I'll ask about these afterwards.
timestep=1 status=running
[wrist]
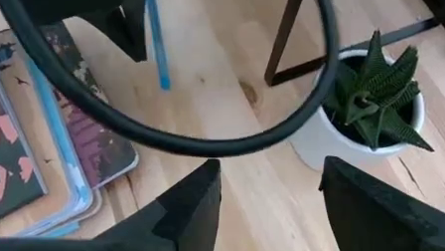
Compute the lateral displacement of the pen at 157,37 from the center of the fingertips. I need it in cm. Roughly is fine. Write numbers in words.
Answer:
Left: nine centimetres
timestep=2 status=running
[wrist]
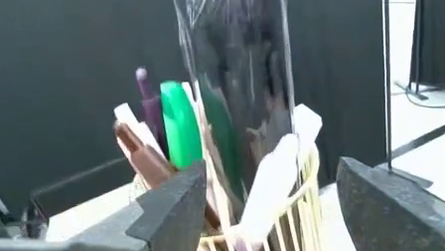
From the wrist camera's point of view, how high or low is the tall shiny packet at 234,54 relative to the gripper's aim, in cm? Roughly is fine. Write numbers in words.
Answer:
Up: four centimetres
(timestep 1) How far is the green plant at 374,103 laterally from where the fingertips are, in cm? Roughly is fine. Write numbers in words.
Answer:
Right: seven centimetres
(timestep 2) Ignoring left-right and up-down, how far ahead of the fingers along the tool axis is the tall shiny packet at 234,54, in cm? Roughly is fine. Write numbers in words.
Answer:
Two centimetres
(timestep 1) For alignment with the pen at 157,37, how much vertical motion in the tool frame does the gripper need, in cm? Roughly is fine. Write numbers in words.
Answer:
Up: two centimetres
